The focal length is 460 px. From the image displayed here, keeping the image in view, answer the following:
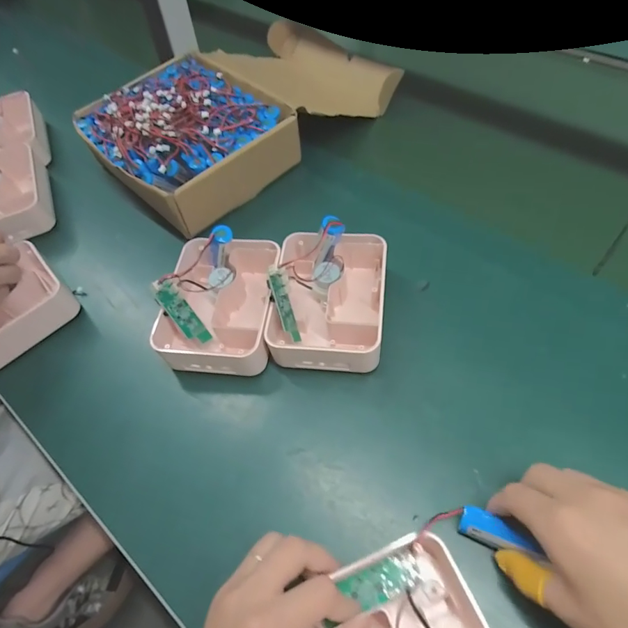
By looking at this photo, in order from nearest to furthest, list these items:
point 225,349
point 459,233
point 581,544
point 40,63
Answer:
point 581,544
point 225,349
point 459,233
point 40,63

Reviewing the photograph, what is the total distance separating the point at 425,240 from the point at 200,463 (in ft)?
1.108

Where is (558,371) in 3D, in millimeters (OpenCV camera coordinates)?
(248, 58, 464)

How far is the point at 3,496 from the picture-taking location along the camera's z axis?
540mm

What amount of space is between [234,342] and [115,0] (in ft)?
3.339

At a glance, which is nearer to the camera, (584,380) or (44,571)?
(584,380)

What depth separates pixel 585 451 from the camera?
431 mm

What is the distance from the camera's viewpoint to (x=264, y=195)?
538 mm

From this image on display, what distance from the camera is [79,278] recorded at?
0.501m

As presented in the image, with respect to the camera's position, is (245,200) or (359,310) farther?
(245,200)

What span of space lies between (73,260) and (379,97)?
42.5 centimetres

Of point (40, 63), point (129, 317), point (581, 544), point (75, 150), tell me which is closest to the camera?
point (581, 544)

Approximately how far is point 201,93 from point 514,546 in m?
0.533

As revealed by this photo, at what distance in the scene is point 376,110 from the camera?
23.77 inches

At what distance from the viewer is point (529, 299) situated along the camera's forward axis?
19.34 inches

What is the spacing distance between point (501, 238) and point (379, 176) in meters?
0.159

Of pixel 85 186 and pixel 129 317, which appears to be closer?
pixel 129 317

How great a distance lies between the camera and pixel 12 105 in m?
0.618

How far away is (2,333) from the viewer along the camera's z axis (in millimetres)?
414

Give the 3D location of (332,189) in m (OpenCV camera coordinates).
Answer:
(0.022, -0.150, 0.548)

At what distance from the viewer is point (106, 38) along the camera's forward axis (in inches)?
41.39

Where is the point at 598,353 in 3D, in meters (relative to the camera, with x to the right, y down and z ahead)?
(0.277, 0.038, 0.445)

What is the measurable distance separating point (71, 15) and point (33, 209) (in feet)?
2.366
